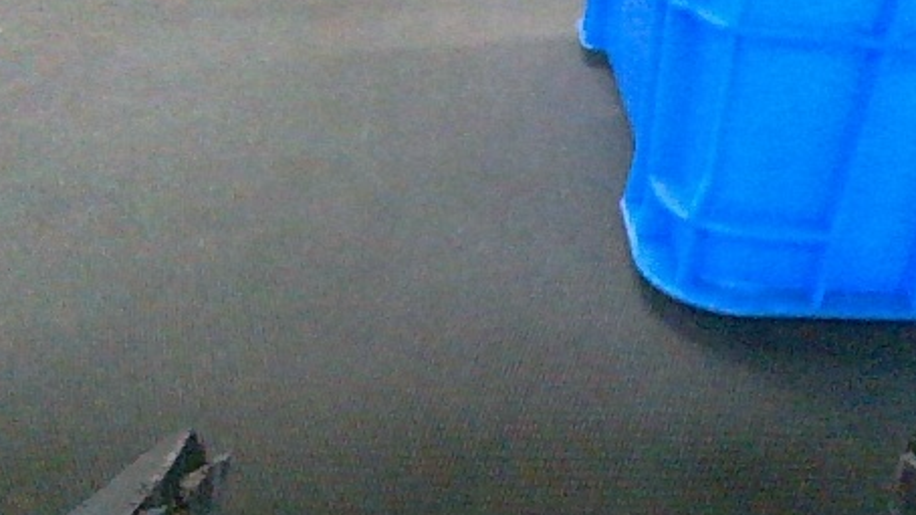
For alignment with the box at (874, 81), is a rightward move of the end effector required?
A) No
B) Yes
B
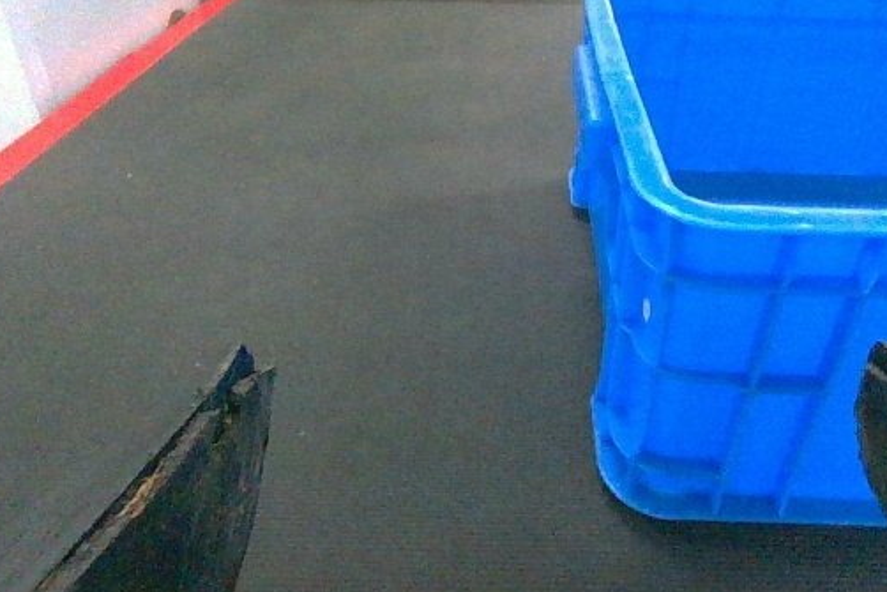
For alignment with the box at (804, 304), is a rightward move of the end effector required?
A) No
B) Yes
B
